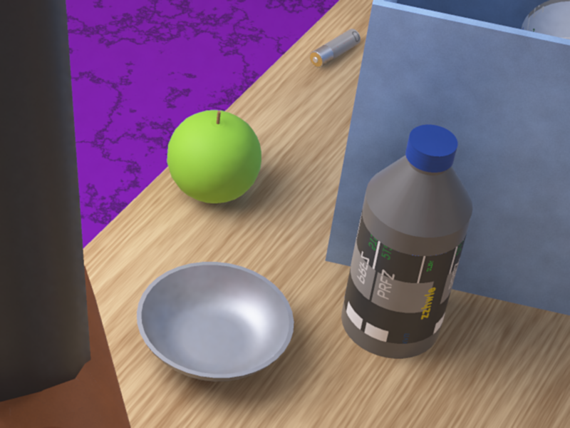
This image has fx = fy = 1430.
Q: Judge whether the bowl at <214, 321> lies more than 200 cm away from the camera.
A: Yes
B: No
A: B
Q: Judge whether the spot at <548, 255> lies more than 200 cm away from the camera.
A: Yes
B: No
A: B
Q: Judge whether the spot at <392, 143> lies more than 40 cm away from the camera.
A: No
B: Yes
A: B
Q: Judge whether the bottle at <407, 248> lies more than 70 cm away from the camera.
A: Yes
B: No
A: A
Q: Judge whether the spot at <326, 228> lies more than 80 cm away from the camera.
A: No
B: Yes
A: B
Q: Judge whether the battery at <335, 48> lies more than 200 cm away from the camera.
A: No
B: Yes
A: A
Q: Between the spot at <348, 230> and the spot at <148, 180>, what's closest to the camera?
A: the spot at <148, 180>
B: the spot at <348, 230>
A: B
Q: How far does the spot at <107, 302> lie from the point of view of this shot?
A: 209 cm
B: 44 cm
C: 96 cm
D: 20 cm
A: C
